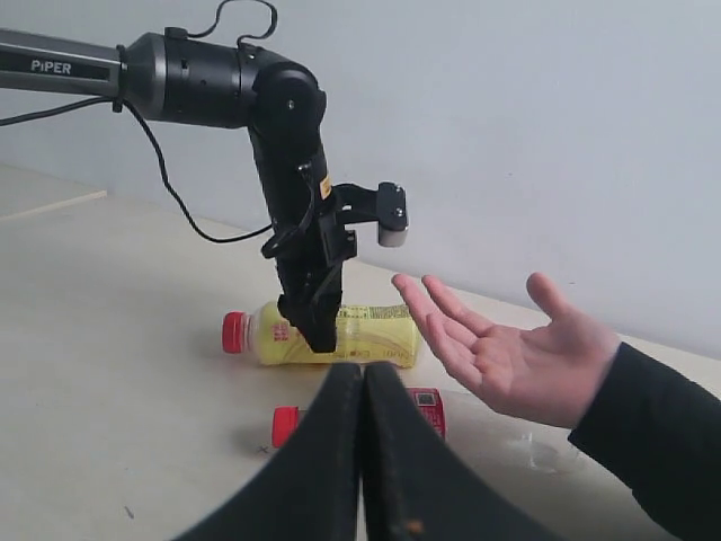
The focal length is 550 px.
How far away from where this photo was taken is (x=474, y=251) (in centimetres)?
72.4

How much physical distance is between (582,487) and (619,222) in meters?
0.312

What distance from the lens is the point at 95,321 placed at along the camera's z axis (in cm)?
61.9

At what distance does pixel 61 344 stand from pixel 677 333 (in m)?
0.673

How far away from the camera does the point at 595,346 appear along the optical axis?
34.8 centimetres

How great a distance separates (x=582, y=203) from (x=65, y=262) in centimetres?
66.3

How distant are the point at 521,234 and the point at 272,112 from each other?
15.81 inches

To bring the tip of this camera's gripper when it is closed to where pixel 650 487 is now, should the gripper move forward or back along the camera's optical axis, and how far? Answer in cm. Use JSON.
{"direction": "forward", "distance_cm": 19.0}

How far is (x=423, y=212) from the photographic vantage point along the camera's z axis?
0.738 m

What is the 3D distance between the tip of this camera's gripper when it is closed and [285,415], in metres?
0.324

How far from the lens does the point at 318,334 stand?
1.571ft

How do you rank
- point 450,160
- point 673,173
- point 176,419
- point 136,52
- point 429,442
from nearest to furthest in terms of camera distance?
point 429,442, point 136,52, point 176,419, point 673,173, point 450,160

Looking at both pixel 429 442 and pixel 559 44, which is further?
pixel 559 44

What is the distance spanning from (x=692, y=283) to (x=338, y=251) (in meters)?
0.424

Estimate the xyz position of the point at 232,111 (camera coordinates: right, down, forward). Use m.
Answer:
(-0.089, -0.098, 0.394)

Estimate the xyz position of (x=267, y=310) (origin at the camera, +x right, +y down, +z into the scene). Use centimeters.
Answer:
(-8.8, 5.9, 53.5)

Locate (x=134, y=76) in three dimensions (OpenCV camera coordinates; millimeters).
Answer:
(-149, -115, 372)

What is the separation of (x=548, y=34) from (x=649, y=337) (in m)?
0.365

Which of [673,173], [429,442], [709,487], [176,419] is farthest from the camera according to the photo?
[673,173]

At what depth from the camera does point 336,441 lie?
8.4 centimetres

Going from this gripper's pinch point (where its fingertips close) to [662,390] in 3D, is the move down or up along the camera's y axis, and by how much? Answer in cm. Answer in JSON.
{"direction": "down", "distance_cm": 4.7}

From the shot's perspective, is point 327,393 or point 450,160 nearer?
point 327,393

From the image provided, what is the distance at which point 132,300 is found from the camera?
2.184ft

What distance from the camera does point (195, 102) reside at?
1.251 feet

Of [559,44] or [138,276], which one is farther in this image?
[138,276]

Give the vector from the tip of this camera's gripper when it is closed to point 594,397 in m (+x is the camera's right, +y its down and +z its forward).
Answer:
(0.137, 0.054, 0.210)

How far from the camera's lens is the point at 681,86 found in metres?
0.554
